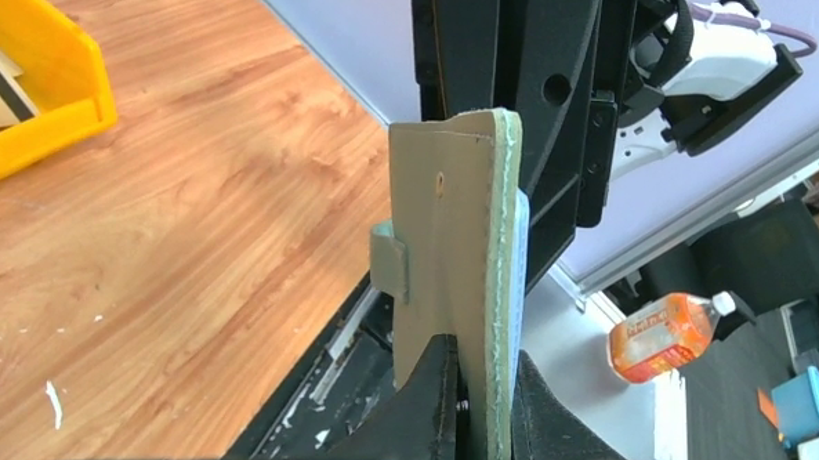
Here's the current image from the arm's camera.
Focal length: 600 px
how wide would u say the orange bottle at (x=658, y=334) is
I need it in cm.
10.2 centimeters.
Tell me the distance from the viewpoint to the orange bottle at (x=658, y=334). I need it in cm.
89.7 centimeters.
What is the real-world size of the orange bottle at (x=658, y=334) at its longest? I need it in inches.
8.3 inches.
